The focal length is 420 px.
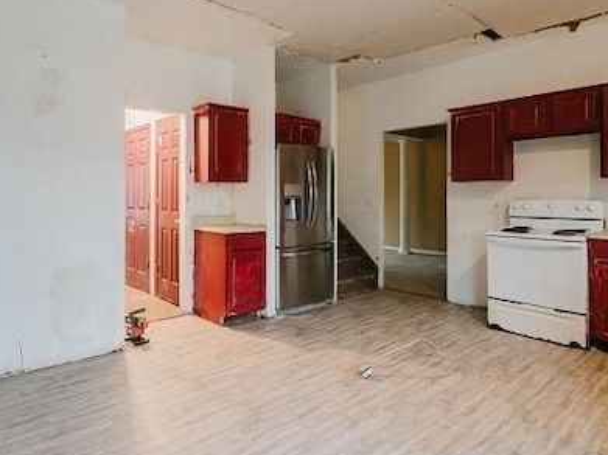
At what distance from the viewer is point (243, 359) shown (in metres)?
3.47

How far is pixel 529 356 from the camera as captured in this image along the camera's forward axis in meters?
3.89

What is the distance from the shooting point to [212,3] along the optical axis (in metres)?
3.45

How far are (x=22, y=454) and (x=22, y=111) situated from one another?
2306 mm

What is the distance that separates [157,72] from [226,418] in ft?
11.7

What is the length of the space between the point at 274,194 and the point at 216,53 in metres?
1.84

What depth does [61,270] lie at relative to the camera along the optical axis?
3.08 meters

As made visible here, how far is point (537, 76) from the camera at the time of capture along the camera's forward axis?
193 inches

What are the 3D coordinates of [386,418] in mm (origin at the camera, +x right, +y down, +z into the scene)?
(454, 1125, 2676)

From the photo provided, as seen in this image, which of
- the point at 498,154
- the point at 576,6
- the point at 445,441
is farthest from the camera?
the point at 498,154

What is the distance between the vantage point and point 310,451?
7.47ft

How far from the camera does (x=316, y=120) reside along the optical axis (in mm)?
5432

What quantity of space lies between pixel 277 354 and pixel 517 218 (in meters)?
3.14

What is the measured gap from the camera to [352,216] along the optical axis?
673cm

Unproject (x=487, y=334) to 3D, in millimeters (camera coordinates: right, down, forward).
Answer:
(1693, 1005, 4424)

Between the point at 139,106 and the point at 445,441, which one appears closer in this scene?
the point at 445,441

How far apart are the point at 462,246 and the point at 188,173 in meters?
3.49

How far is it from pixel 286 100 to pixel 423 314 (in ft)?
10.9

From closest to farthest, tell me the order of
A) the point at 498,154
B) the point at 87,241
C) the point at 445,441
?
the point at 445,441, the point at 87,241, the point at 498,154

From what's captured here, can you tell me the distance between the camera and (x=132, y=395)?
2739 mm

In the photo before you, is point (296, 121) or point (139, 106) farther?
point (296, 121)

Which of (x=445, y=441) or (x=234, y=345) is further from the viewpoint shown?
(x=234, y=345)

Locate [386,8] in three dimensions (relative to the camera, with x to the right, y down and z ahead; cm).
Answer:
(72, -201, 385)
